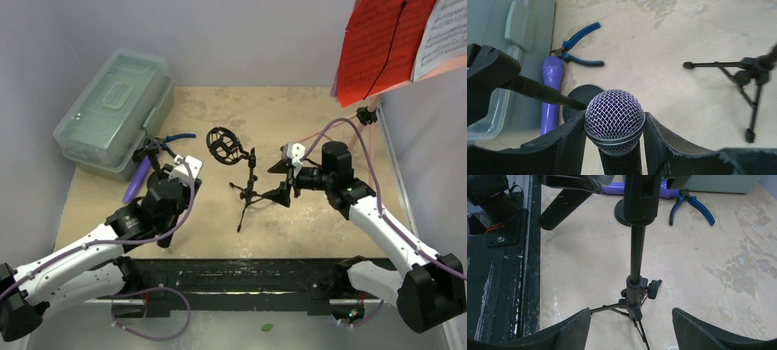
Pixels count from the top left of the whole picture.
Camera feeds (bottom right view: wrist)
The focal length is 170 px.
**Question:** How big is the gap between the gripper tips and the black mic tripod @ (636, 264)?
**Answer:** 1.7 in

